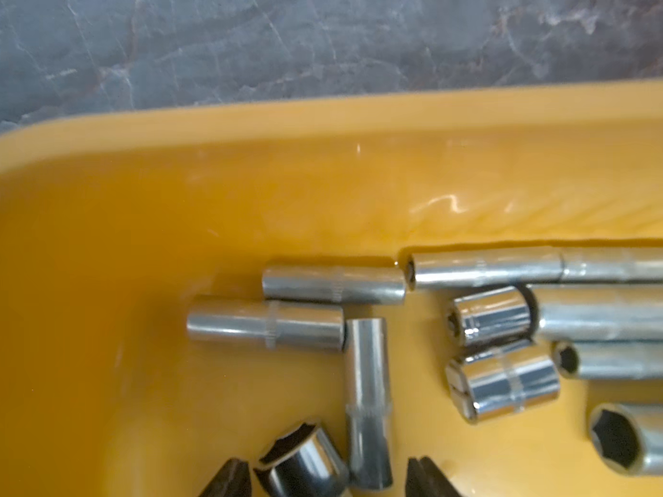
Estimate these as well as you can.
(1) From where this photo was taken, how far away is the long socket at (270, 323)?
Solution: Somewhere near 9.9 centimetres.
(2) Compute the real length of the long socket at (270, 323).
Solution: I'd say 4.8 centimetres.
